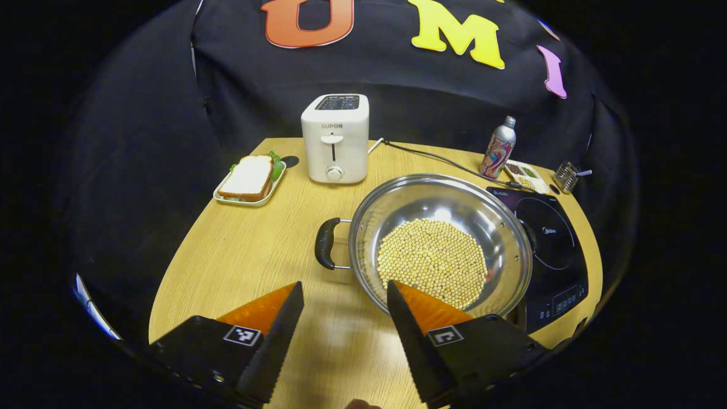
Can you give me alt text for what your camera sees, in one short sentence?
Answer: A robot gripper reaches over a wooden table with kitchen items in front of a dark cloth backdrop.
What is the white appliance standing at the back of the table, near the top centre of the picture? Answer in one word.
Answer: Toaster
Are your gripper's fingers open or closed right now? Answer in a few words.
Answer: They are open.
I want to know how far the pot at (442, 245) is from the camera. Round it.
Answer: approximately 11 inches
